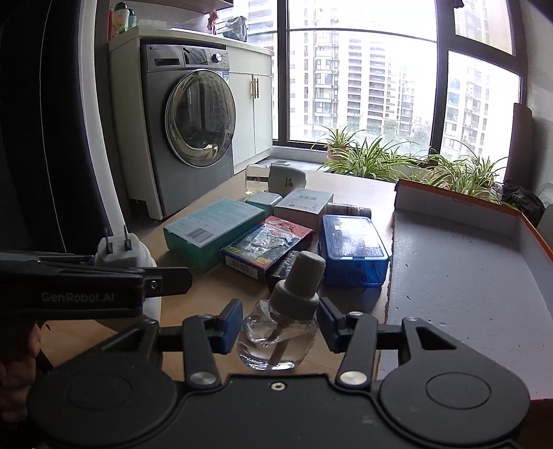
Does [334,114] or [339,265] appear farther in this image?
[334,114]

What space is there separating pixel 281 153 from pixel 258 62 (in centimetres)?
76.4

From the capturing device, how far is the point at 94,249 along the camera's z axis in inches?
22.24

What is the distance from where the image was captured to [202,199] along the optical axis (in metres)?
0.41

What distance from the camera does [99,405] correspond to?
0.04 meters

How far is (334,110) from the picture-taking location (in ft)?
5.72

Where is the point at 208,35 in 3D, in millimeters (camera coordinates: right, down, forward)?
(-350, -1040, 949)

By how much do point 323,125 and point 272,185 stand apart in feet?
5.60

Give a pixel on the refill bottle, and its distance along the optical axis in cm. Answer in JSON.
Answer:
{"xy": [280, 332], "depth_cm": 12.0}

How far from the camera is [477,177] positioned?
1.00 meters

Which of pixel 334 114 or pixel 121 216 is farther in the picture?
pixel 334 114

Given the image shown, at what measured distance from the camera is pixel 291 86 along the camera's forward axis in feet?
5.79

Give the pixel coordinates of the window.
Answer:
[359, 83]

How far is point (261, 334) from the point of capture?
120 millimetres

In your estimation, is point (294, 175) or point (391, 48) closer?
point (294, 175)

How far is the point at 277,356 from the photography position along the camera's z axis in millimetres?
117

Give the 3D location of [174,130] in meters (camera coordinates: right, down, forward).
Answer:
(-0.439, -0.470, 0.954)

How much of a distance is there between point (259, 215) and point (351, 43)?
188.6 centimetres

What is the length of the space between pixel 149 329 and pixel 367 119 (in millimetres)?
1984
